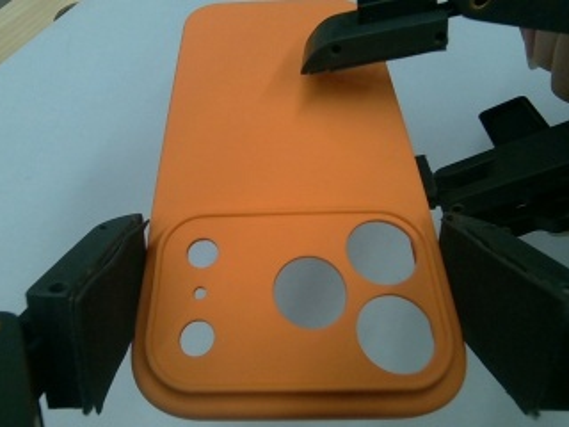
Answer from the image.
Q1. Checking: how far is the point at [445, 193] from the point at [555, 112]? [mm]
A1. 228 millimeters.

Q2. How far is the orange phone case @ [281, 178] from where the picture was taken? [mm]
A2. 105 millimeters.

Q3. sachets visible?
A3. No.

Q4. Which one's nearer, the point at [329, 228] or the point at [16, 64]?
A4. The point at [329, 228].

